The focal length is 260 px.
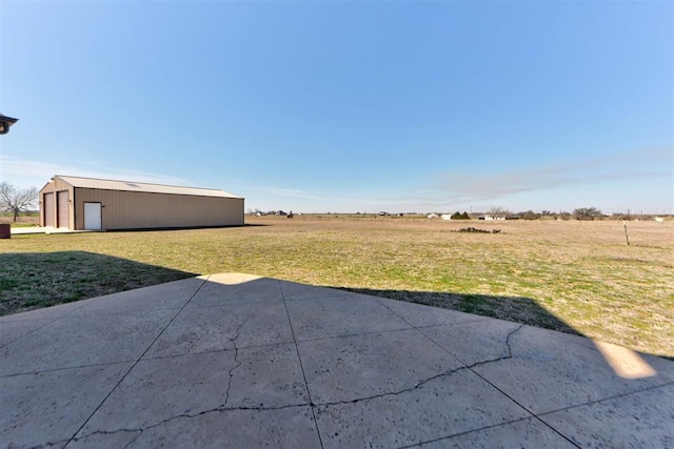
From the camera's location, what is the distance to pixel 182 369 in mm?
2529

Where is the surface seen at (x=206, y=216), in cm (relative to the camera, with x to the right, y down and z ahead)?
(-1438, -93, 2914)

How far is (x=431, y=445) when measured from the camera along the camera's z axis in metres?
1.71

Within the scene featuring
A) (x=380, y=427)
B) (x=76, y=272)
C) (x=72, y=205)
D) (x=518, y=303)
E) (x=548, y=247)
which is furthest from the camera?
(x=72, y=205)

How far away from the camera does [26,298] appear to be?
462 centimetres

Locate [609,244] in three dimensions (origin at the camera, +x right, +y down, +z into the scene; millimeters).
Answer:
(14867, 1093, 14391)

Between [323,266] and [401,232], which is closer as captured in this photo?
[323,266]

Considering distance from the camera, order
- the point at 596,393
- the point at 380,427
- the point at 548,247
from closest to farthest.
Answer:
the point at 380,427 < the point at 596,393 < the point at 548,247

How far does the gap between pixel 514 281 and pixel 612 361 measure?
12.2 feet

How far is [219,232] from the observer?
825 inches

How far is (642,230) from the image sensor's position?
89.5ft

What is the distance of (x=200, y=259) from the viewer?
8.91m

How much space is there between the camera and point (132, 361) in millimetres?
2658

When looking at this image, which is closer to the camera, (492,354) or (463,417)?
(463,417)

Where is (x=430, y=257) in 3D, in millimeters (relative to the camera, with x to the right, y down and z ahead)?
(3465, 1214, 9797)

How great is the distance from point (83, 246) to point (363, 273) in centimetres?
1269

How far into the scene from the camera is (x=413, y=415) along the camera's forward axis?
78.2 inches

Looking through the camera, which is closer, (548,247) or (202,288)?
(202,288)

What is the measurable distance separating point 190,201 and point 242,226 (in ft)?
19.7

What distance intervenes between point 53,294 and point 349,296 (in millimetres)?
5420

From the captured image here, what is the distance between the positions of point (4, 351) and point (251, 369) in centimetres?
271

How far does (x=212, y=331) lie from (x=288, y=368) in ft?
4.37

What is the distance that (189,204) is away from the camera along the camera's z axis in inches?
1079
